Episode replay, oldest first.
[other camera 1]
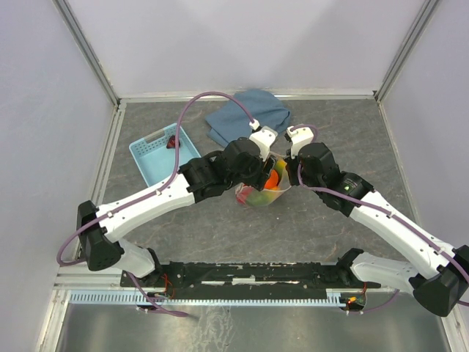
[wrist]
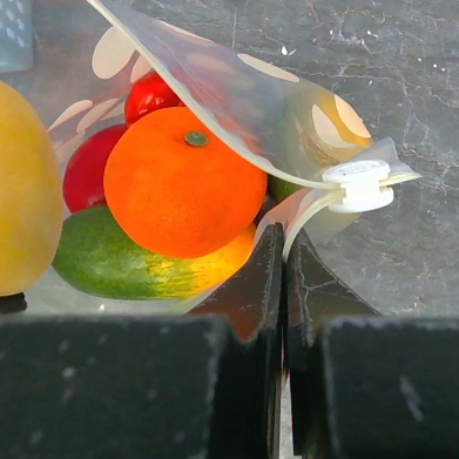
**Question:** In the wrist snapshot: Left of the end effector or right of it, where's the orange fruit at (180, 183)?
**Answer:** left

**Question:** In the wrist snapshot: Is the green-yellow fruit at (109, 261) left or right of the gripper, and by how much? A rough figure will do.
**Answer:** left by 4 inches

